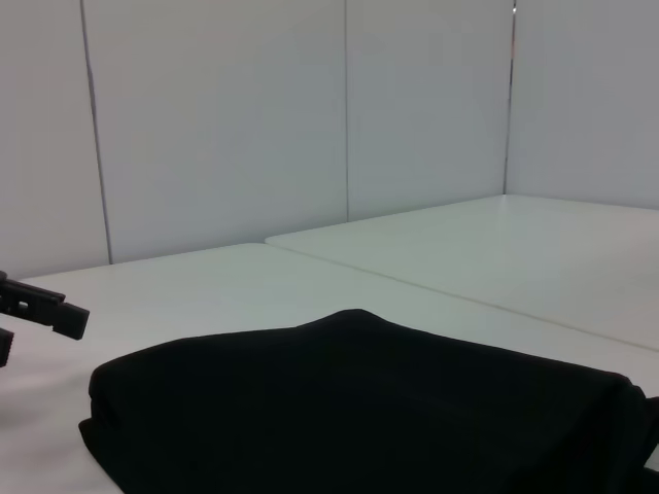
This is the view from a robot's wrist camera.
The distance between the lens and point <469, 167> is 1153 mm.
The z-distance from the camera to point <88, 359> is 465 mm.
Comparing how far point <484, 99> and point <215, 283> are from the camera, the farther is point <484, 99>.
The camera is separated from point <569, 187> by 1118 mm.
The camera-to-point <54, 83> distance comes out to 695 mm.
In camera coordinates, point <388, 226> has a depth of 959 mm.
